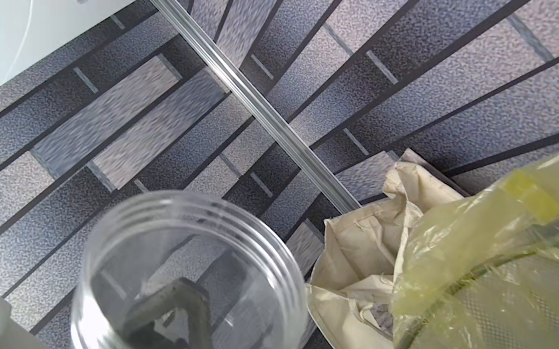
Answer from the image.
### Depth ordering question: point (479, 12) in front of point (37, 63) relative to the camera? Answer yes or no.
yes

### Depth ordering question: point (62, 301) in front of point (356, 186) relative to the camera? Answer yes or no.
yes

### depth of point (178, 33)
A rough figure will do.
87 centimetres.

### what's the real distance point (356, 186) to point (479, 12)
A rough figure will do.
Approximately 45 centimetres.

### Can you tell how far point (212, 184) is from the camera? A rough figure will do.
Depth: 82 centimetres.

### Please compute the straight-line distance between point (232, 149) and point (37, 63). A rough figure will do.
I'd say 46 centimetres.

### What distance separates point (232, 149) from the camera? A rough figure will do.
Roughly 86 centimetres from the viewpoint.

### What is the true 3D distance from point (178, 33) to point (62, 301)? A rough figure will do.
I'd say 63 centimetres.

